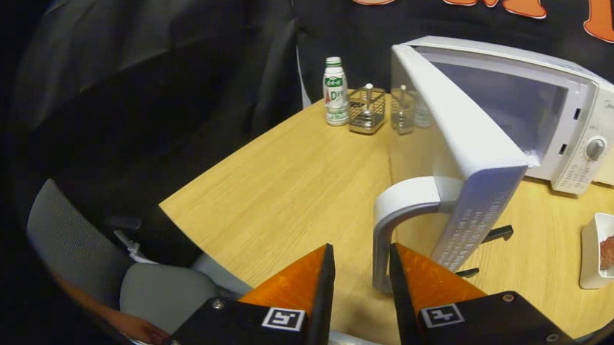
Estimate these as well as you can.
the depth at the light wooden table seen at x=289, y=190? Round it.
0.45 m
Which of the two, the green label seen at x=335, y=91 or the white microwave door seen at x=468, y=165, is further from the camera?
The green label
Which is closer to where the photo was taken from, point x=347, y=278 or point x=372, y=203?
Point x=347, y=278
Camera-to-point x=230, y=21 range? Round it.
0.69 m
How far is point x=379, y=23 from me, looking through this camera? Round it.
0.70 m
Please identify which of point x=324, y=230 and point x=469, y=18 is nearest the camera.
Point x=324, y=230
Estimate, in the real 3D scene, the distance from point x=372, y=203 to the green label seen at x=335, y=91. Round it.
0.36 m
